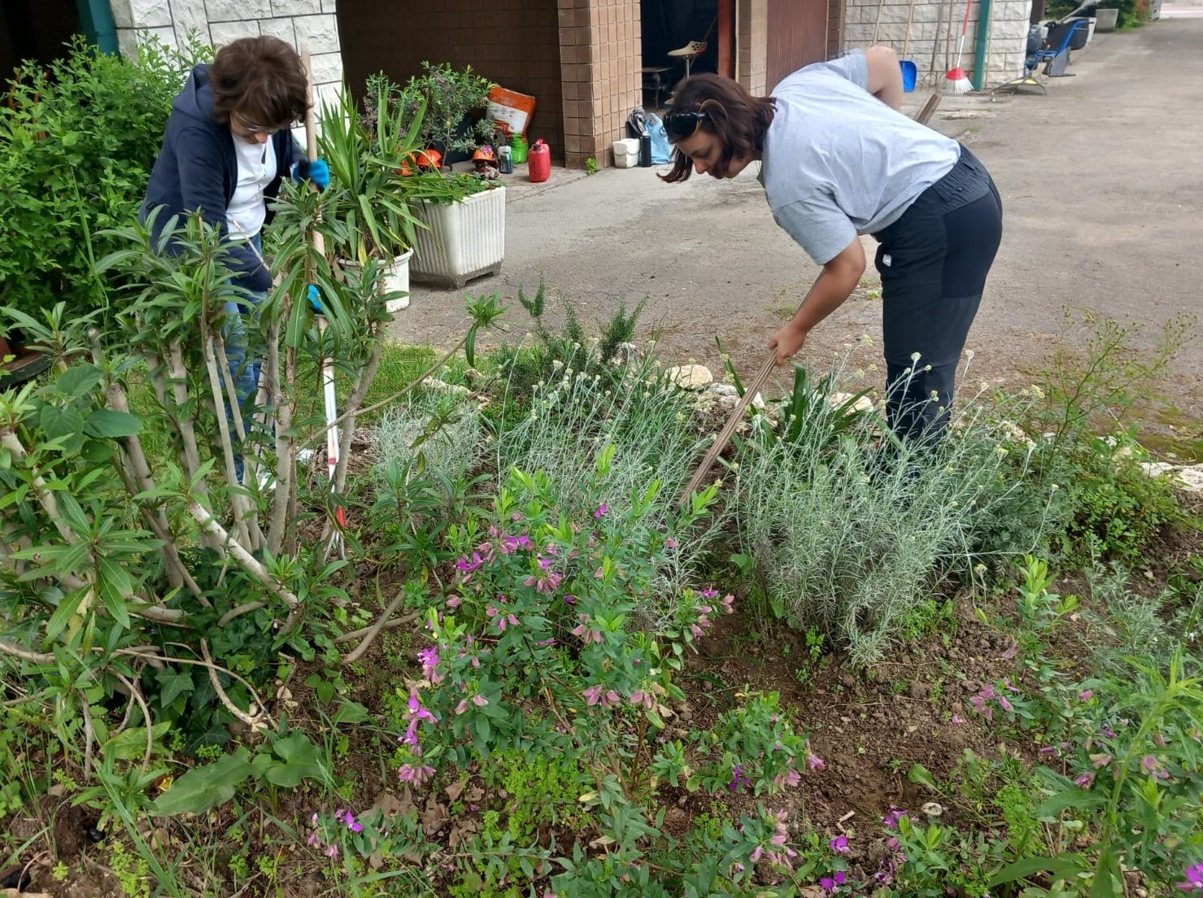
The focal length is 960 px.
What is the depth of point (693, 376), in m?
4.05
